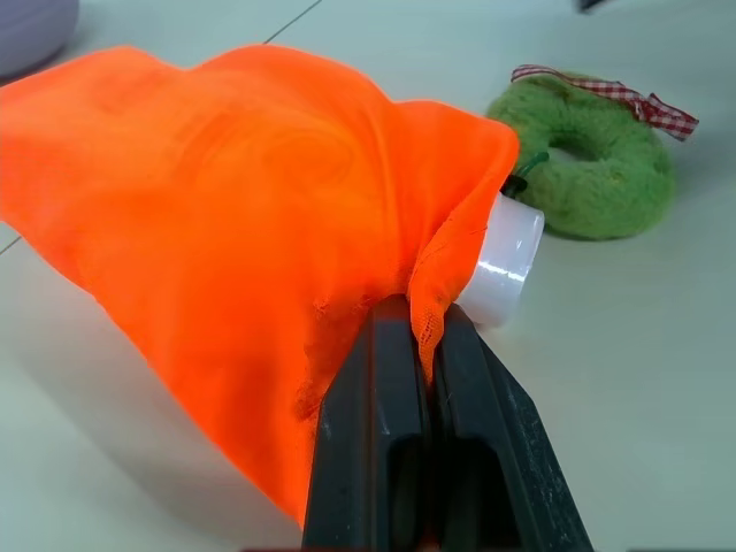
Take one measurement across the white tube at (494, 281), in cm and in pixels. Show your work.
Actual span ≈ 3.4 cm
Edge pixels: (478, 323), (524, 205)
Span in pixels = √((524 - 478)² + (323 - 205)²) = 127 px
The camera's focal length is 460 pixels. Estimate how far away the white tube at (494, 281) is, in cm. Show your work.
Distance = focal length × actual span / span in pixels = 460 × 3.4 / 127 = 12.3 cm
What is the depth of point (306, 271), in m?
0.101
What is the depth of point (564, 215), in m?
0.156
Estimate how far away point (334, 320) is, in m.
0.097
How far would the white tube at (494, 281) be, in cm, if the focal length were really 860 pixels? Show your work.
Distance = focal length × actual span / span in pixels = 860 × 3.4 / 127 = 23.0 cm
